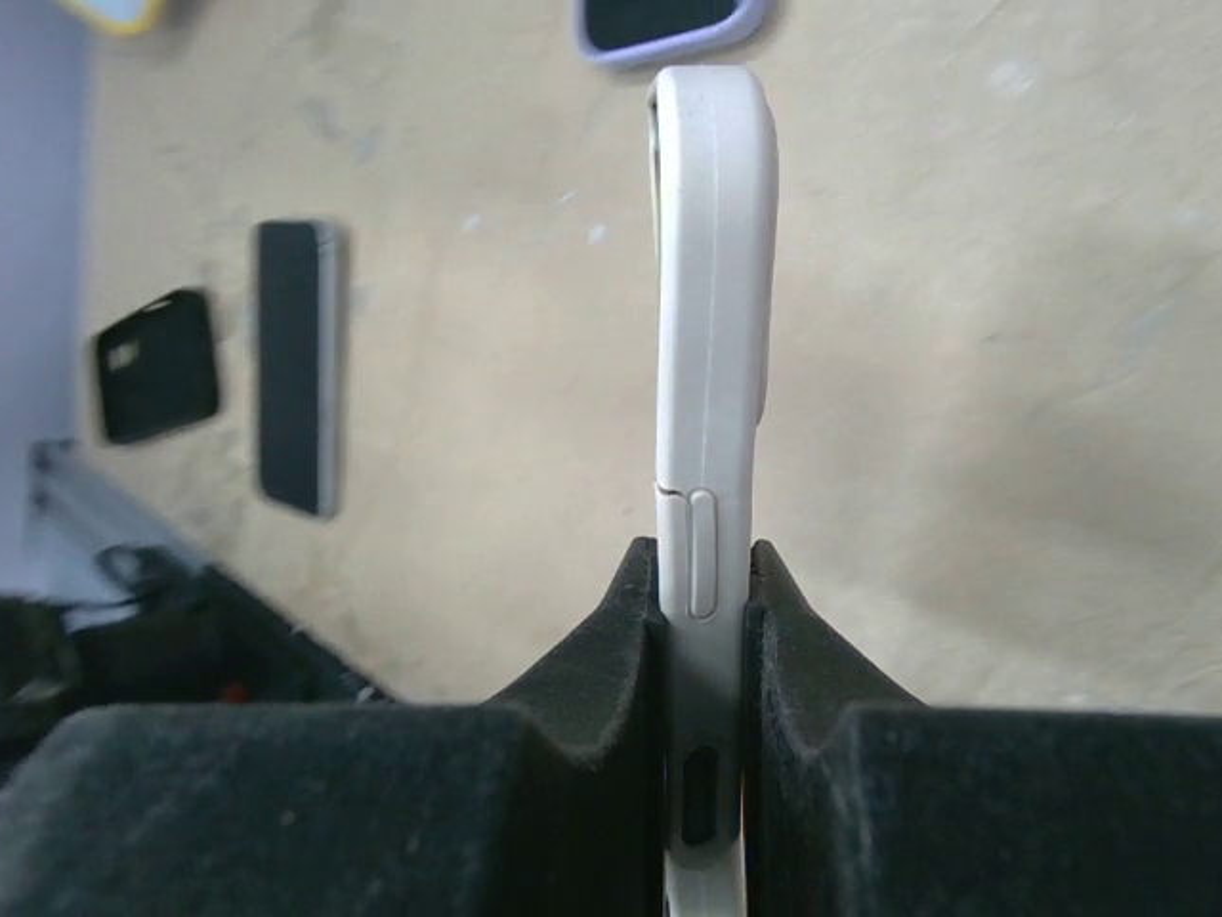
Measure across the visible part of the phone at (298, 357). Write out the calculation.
Physical size ≈ 14.3 cm
Edge pixels: (298, 222), (298, 511)
Apparent size = 511 - 222 = 289 px
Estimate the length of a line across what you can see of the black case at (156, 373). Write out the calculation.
Physical size ≈ 7.8 cm
Edge pixels: (146, 306), (166, 430)
Apparent size = √((166 - 146)² + (430 - 306)²) = 126 px
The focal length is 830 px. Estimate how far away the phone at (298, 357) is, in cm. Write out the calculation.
Distance from the camera = focal length · physical size / apparent size = 830 · 14.3 / 289 = 41.1 cm
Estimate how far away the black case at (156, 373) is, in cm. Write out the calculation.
Distance from the camera = focal length · physical size / apparent size = 830 · 7.8 / 126 = 51.4 cm
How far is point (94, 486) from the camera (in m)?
0.587
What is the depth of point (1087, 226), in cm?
21.2
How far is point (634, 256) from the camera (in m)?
0.296
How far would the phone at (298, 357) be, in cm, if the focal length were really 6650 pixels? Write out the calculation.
Distance from the camera = focal length · physical size / apparent size = 6650 · 14.3 / 289 = 329.0 cm
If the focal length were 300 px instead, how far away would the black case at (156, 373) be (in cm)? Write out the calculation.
Distance from the camera = focal length · physical size / apparent size = 300 · 7.8 / 126 = 18.6 cm
